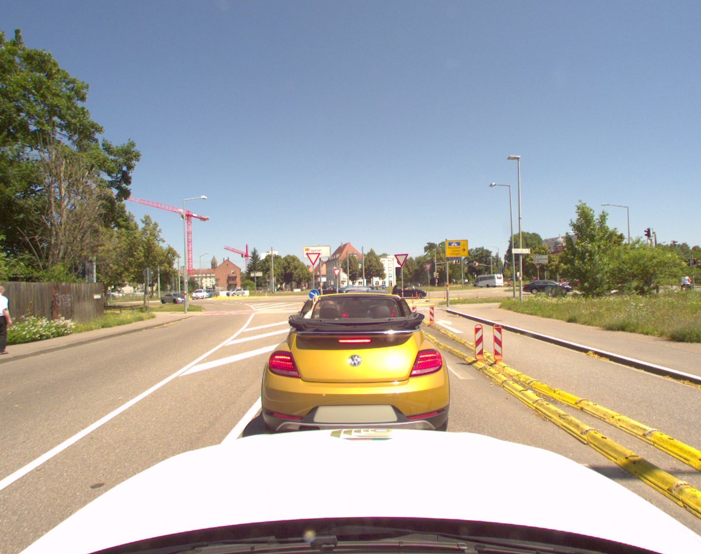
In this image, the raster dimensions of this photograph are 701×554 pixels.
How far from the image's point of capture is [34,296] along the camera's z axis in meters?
14.4

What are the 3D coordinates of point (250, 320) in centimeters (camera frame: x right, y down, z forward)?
(-494, 214, 1915)

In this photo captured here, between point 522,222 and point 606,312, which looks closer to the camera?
point 606,312

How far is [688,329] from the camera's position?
8.30 m

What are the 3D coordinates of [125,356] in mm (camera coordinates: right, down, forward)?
(-5605, 1959, 9653)

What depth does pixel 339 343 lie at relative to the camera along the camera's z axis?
11.6ft

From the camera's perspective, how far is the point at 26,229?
17126mm

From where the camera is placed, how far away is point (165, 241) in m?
37.7

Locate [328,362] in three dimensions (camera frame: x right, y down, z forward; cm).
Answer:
(-18, 73, 331)

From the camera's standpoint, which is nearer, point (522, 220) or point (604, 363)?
point (604, 363)

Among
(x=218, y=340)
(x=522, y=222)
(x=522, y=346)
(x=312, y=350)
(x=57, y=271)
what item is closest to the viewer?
(x=312, y=350)

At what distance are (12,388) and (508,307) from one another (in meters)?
19.0

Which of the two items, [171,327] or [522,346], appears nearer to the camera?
[522,346]

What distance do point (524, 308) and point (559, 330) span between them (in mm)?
6487

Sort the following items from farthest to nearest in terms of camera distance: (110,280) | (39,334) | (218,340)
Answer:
(110,280) > (39,334) > (218,340)

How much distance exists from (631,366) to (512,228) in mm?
27391

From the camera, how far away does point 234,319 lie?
20106mm

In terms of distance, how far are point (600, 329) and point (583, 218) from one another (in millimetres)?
15754

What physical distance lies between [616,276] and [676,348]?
58.2ft

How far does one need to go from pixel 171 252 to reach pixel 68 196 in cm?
1961

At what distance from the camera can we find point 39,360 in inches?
383

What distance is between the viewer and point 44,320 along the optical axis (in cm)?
1371

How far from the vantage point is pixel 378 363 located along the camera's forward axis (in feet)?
11.0
